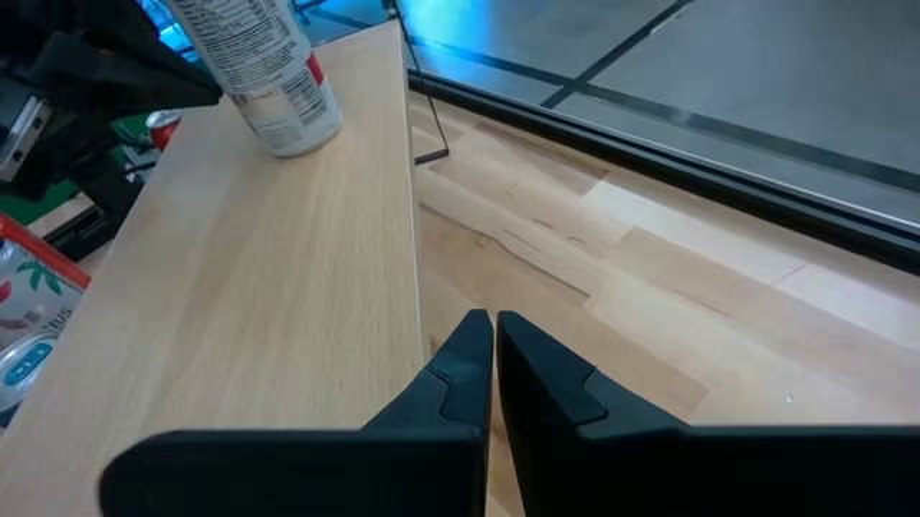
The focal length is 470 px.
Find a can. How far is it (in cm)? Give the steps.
Position in the image: (250, 42)
Edges: (223, 86), (305, 34)
Apparent span = √((305 - 223)² + (86 - 34)²) = 97 px
Actual span ≈ 5.3 cm
Depth = focal length · actual span / apparent span = 470 · 5.3 / 97 = 25.7 cm
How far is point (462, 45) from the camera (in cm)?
249.7
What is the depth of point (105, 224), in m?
0.623
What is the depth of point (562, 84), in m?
1.987
